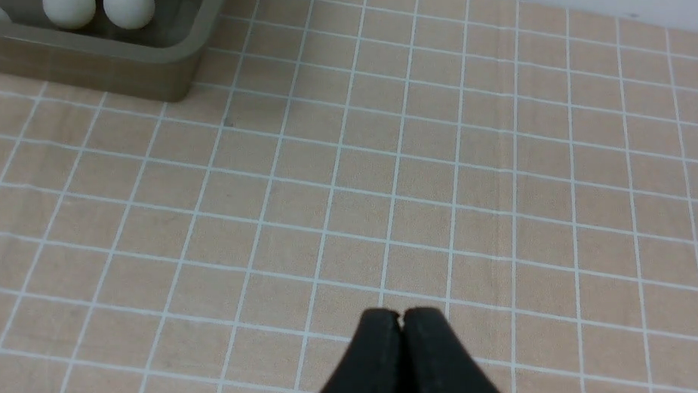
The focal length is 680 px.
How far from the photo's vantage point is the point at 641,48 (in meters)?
0.624

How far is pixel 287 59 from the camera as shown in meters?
0.588

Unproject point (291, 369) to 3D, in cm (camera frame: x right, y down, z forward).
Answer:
(-3.8, 11.4, 45.6)

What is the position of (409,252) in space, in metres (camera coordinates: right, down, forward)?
(0.045, 0.041, 0.504)

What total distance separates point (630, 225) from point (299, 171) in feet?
0.860

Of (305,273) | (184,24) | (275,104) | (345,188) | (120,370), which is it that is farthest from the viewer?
(184,24)

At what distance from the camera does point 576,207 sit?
53.4 centimetres

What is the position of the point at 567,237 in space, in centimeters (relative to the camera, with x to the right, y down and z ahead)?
(16.8, 3.2, 51.9)

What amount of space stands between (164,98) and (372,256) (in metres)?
0.208

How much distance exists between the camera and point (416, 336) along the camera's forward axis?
10.2 centimetres

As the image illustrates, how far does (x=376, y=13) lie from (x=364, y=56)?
54mm

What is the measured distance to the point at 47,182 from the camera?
51.2 centimetres

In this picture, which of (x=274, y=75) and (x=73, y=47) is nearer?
(x=73, y=47)

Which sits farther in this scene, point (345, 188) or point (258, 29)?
point (258, 29)

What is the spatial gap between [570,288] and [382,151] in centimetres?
17.7

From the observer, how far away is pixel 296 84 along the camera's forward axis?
0.575 meters

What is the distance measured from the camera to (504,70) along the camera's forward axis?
0.599 metres

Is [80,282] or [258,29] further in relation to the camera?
[258,29]

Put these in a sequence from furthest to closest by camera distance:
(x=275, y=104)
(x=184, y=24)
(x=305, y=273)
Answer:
(x=184, y=24)
(x=275, y=104)
(x=305, y=273)

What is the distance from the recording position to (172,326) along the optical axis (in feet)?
1.527

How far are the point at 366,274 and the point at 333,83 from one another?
0.580 feet

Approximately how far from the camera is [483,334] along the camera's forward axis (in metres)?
0.476

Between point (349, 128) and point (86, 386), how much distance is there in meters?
0.265
